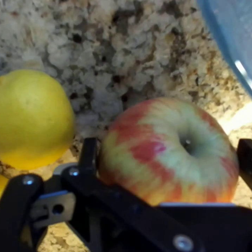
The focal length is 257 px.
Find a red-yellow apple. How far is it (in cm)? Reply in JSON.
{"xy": [153, 150], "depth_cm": 12.3}
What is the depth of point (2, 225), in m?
0.083
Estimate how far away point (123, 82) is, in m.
0.181
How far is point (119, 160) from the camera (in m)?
0.126
